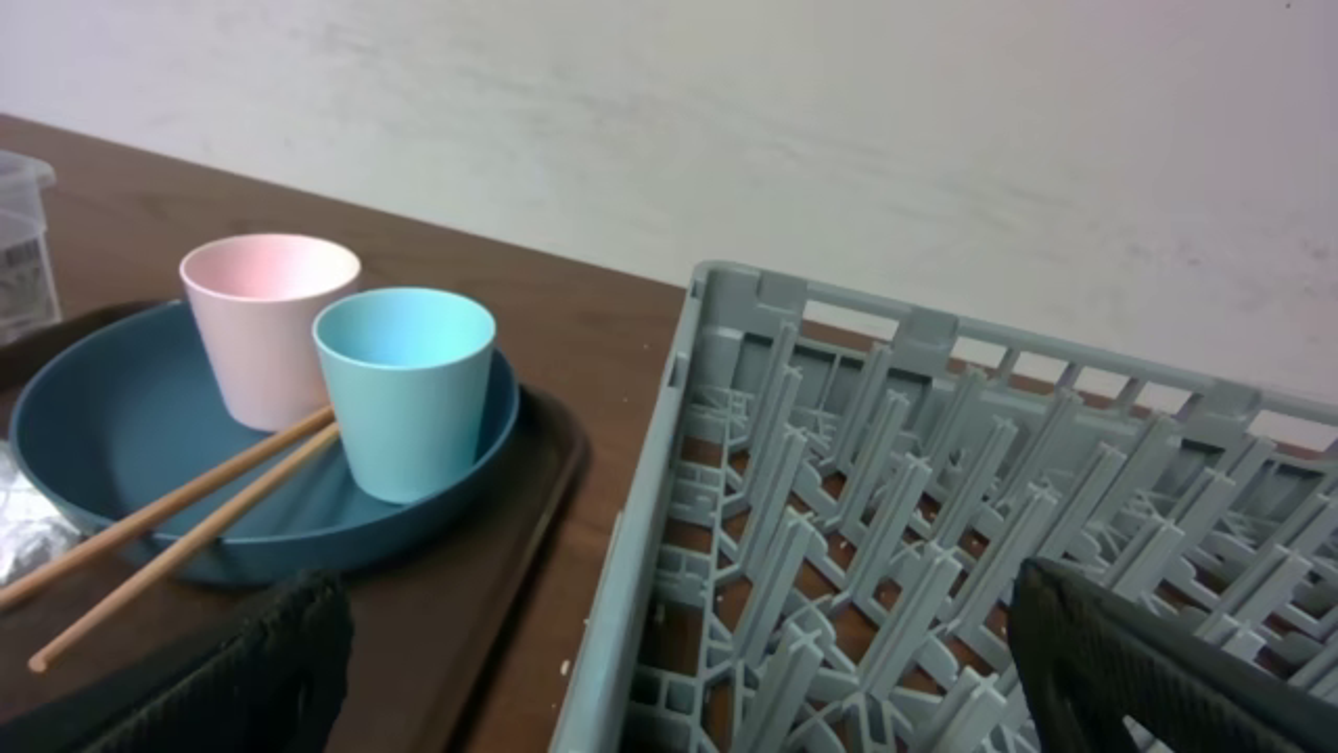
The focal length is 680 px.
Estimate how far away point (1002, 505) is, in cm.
39.1
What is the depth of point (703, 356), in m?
0.426
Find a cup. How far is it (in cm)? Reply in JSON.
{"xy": [402, 335], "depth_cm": 32.1}
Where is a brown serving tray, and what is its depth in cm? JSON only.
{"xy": [433, 599], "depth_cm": 28.3}
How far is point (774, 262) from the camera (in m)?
0.589
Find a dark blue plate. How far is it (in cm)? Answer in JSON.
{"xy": [122, 427], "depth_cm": 30.8}
